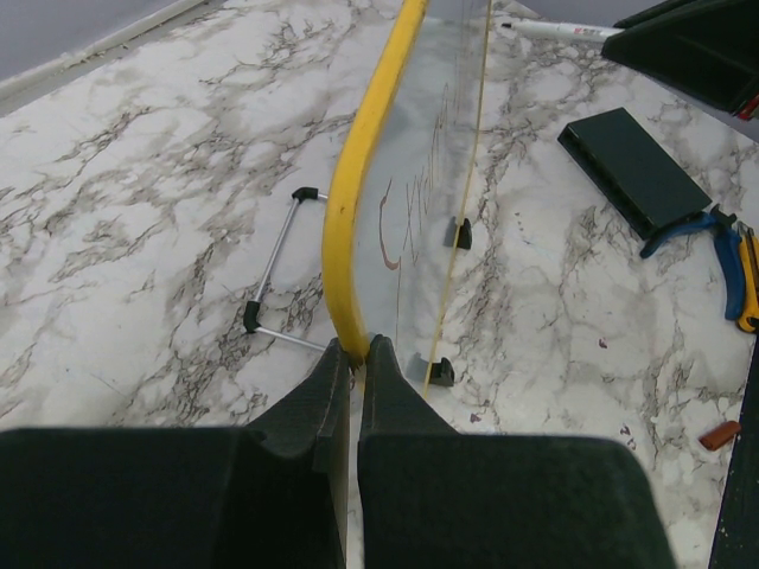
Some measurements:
The depth of the white marker is 11.4 inches.
With the gripper as reference, the white marker sits to the right.
